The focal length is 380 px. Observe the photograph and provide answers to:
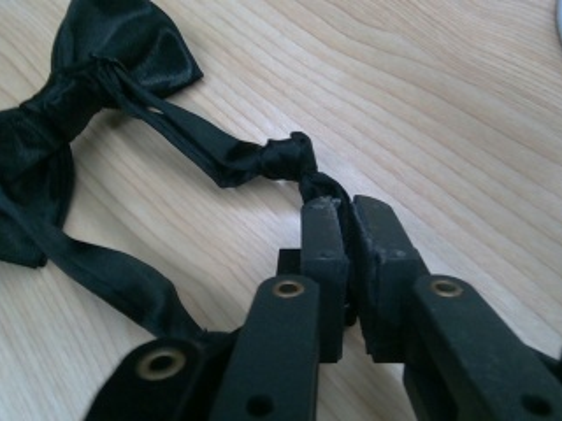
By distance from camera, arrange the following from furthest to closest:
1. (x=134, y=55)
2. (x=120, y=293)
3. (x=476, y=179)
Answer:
(x=134, y=55)
(x=476, y=179)
(x=120, y=293)

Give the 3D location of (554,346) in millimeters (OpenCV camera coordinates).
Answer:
(70, 35, 92)

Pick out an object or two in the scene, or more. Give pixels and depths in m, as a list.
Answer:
- small knot (288,156): 0.097 m

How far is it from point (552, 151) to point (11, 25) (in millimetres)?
225

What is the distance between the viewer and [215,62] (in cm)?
15.2

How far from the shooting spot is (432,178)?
0.117m

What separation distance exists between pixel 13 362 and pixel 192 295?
0.168 ft

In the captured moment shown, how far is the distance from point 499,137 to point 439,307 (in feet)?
0.273

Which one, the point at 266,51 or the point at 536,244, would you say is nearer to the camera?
the point at 536,244

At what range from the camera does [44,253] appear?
0.341ft

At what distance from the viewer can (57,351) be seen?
111mm

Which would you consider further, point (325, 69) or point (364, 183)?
point (325, 69)

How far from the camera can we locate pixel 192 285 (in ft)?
0.373

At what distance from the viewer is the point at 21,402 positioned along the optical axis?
4.19 inches

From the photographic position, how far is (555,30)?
5.35 inches

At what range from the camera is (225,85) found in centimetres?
14.6

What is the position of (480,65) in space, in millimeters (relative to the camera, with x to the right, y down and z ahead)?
(73, -53, 134)

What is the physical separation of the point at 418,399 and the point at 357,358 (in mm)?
28
